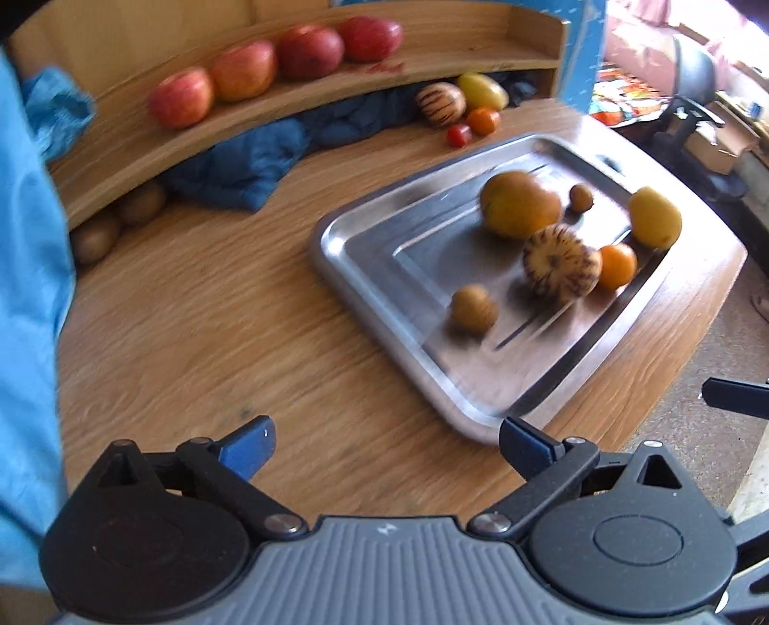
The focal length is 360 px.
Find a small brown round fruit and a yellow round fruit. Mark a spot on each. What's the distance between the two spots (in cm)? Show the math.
Small brown round fruit: at (474, 309), depth ≈ 20.1 cm
Yellow round fruit: at (618, 259), depth ≈ 21.1 cm
Gap across the image ≈ 12.1 cm
Depth gap = 21.1 - 20.1 = 1.0 cm
Distance = sqrt(gap across the image^2 + depth gap^2) = sqrt(12.1^2 + 1.0^2) = 12.1 cm
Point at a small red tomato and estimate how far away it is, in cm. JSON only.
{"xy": [460, 133], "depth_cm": 31.7}
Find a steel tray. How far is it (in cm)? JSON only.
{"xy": [396, 250], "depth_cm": 25.3}
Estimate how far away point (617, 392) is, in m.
0.19
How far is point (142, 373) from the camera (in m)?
0.21
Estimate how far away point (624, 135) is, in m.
1.25
